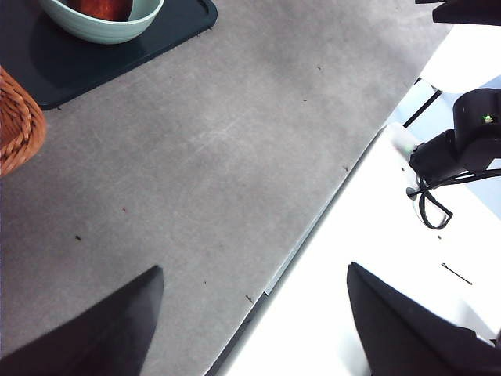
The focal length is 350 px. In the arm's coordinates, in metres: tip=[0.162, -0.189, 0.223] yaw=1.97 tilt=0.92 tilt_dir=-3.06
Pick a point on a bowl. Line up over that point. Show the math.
Bowl: at (102, 22)
Going straight down, the gripper lands at: (160, 338)
Offset right in the image ≈ -0.094 m
Offset up in the image ≈ 0.245 m
Image right, in the arm's axes = (cos(yaw), sin(yaw)) = (cos(1.97), sin(1.97)) = (-0.389, 0.921)
Image up, in the arm's axes = (-sin(yaw), cos(yaw)) = (-0.921, -0.389)
Move = offset right × image right + offset up × image up = -0.094 × (-0.389, 0.921) + 0.245 × (-0.921, -0.389) = (-0.189, -0.182) m
New position = tip + move = (0.162, -0.189) + (-0.189, -0.182) = (-0.027, -0.371) m
Distance to move = √((-0.189)² + (-0.182)²) = 0.262 m
Already lined up (within 0.02 m)? 0.262 ≥ 0.02, so no
